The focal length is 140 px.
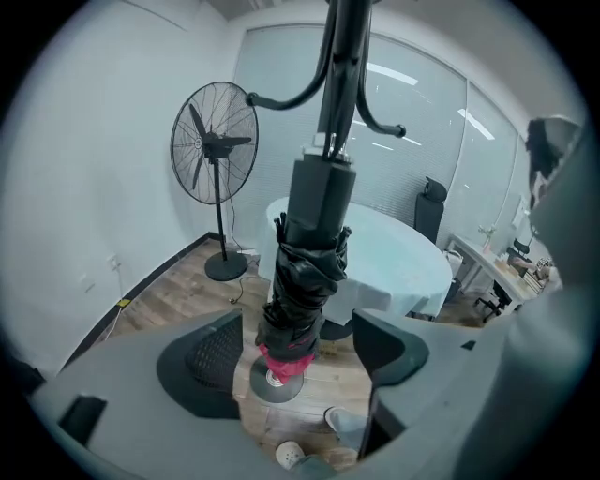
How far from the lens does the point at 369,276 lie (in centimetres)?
35.5

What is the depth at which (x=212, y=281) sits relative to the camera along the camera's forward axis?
1137 millimetres

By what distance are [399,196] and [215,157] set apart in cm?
149.2

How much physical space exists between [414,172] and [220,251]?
6.950 ft

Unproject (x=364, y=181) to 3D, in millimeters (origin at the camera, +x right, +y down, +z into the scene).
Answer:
(549, -502, 1096)

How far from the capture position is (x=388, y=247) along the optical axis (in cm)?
52.6

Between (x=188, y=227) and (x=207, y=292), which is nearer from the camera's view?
(x=207, y=292)

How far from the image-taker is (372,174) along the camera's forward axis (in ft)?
3.469

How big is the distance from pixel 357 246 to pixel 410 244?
364 mm

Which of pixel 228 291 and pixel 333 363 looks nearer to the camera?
pixel 333 363

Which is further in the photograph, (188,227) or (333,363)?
(188,227)

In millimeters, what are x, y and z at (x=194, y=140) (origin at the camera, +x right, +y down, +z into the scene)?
(-716, -683, 712)

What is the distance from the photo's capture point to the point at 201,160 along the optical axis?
775 mm

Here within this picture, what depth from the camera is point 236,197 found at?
1.412 meters

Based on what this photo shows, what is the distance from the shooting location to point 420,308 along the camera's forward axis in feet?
1.062

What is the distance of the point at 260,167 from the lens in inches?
48.70

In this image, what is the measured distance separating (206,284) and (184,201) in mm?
863

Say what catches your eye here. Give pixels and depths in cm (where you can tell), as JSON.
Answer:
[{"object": "standing fan", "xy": [214, 142], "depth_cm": 69.8}, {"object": "black coat rack", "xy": [339, 57]}, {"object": "folded black umbrella", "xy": [305, 273]}]
